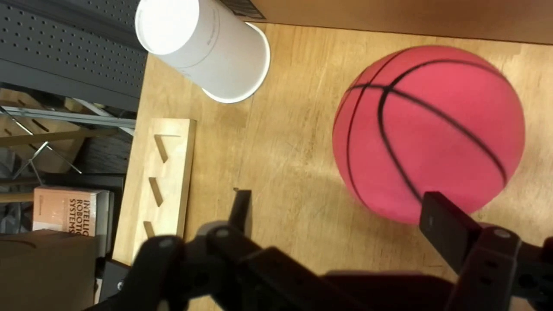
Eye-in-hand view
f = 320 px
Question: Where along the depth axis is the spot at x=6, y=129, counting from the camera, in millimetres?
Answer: 1502 millimetres

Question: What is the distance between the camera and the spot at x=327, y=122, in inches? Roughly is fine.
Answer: 12 inches

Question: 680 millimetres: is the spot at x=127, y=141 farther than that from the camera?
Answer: yes

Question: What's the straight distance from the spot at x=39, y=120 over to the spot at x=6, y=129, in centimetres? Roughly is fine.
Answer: 22 centimetres

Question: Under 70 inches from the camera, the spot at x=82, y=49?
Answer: yes

